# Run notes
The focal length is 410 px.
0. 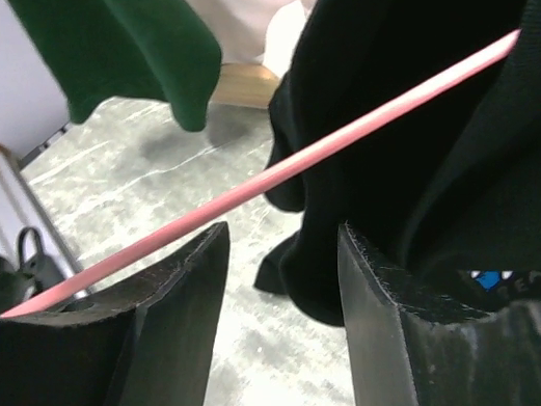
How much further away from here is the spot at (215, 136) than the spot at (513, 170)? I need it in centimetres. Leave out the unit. 33.7
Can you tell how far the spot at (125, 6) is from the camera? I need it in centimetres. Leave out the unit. 29.6
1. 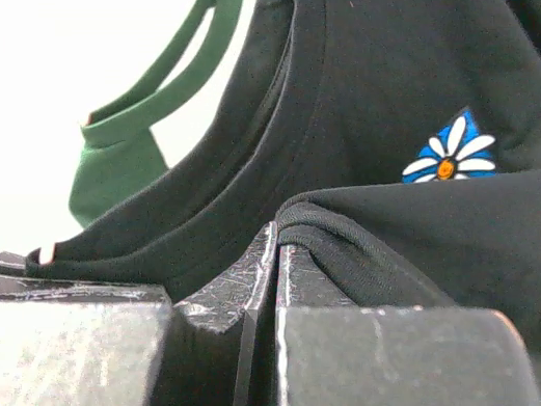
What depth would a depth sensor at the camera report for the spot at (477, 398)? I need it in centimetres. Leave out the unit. 2.9
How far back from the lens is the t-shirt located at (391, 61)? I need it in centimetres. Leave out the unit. 23.2
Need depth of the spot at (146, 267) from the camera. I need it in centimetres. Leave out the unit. 20.1
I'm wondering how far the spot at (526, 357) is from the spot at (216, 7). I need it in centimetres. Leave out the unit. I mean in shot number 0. 39.3
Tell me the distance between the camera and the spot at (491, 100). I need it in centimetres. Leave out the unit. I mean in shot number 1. 24.9
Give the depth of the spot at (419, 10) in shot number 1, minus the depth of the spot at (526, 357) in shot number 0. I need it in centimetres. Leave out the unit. 19.5
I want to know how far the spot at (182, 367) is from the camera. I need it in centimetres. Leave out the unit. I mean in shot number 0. 9.5
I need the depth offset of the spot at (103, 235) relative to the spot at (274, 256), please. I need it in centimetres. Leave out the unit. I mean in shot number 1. 8.7
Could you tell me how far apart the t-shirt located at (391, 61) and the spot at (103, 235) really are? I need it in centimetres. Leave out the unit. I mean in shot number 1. 18.2
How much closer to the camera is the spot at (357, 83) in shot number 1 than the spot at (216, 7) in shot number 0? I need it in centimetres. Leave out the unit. 14.0
